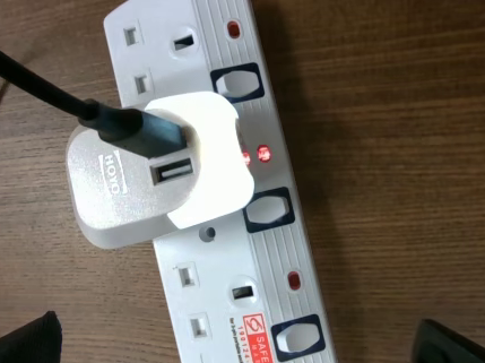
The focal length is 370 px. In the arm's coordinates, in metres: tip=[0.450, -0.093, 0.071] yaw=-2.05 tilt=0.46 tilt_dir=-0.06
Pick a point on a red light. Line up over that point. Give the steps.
Red light: pixel (265, 153)
Where the gripper would land: (265, 286)
Offset right in the picture ≈ 0.000 m
Offset up in the picture ≈ 0.055 m
Picture right, in the arm's axes = (cos(yaw), sin(yaw)) = (cos(-2.05), sin(-2.05)) = (-0.461, -0.887)
Picture up, in the arm's axes = (-sin(yaw), cos(yaw)) = (0.887, -0.461)
Move = offset right · picture right + offset up · picture up = 0.000 · (-0.461, -0.887) + 0.055 · (0.887, -0.461) = (0.049, -0.025) m
Target = tip + move = (0.450, -0.093) + (0.049, -0.025) = (0.499, -0.118) m
Length of the move = √(0.049² + (-0.025)²) = 0.055 m
Lined up already (within 0.02 m)? 0.055 ≥ 0.02, so no
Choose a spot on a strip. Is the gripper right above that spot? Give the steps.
Strip: pixel (217, 282)
Where the gripper would land: (265, 286)
Offset right in the picture ≈ -0.020 m
Offset up in the picture ≈ 0.001 m
Picture right, in the arm's axes = (cos(yaw), sin(yaw)) = (cos(-2.05), sin(-2.05)) = (-0.461, -0.887)
Picture up, in the arm's axes = (-sin(yaw), cos(yaw)) = (0.887, -0.461)
Move = offset right · picture right + offset up · picture up = -0.020 · (-0.461, -0.887) + 0.001 · (0.887, -0.461) = (0.010, 0.017) m
Target = tip + move = (0.450, -0.093) + (0.010, 0.017) = (0.460, -0.076) m
Length of the move = √(0.010² + 0.017²) = 0.01972 m
Lined up (within 0.02 m)? 0.01972 < 0.02, so yes
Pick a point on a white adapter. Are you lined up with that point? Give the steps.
White adapter: pixel (156, 170)
Where the gripper would land: (265, 286)
Offset right in the picture ≈ -0.034 m
Offset up in the picture ≈ 0.046 m
Picture right, in the arm's axes = (cos(yaw), sin(yaw)) = (cos(-2.05), sin(-2.05)) = (-0.461, -0.887)
Picture up, in the arm's axes = (-sin(yaw), cos(yaw)) = (0.887, -0.461)
Move = offset right · picture right + offset up · picture up = -0.034 · (-0.461, -0.887) + 0.046 · (0.887, -0.461) = (0.056, 0.009) m
Target = tip + move = (0.450, -0.093) + (0.056, 0.009) = (0.506, -0.084) m
Length of the move = √(0.056² + 0.009²) = 0.057 m
Lined up (within 0.02 m)? 0.057 ≥ 0.02, so no
